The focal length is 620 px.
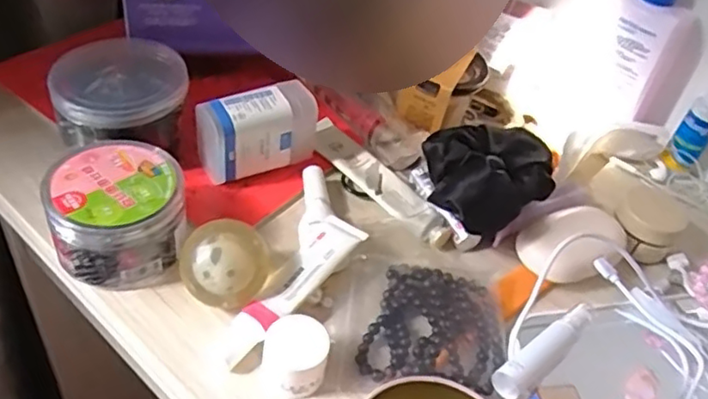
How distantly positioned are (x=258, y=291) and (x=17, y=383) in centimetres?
55.3

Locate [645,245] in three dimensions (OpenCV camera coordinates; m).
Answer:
(0.227, 0.036, 0.484)

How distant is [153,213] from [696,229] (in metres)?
0.447

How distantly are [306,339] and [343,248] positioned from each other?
0.081m

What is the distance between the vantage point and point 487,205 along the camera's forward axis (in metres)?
0.433

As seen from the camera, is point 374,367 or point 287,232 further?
point 287,232

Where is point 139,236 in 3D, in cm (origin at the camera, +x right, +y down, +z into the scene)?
(-13.0, 2.2, 37.6)

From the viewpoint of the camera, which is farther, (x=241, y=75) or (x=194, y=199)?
(x=241, y=75)

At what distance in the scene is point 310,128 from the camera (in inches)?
19.47

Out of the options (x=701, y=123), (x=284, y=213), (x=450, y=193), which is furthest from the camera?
(x=701, y=123)

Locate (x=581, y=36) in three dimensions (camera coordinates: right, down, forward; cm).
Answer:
(21.4, -15.4, 58.7)

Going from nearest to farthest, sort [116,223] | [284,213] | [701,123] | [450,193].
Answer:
[116,223]
[450,193]
[284,213]
[701,123]

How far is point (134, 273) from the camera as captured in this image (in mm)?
397

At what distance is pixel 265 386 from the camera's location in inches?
14.55

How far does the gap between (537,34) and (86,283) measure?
44.2 centimetres

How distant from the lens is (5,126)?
495 millimetres

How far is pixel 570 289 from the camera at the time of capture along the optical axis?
0.461 m

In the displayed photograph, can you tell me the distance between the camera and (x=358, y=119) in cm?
52.7

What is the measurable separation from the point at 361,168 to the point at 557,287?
0.575 feet

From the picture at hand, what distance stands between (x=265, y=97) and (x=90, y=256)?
16.4 centimetres

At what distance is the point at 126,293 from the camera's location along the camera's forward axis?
40.2 centimetres

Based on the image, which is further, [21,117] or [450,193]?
[21,117]

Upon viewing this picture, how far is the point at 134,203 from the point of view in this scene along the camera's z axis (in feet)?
1.253
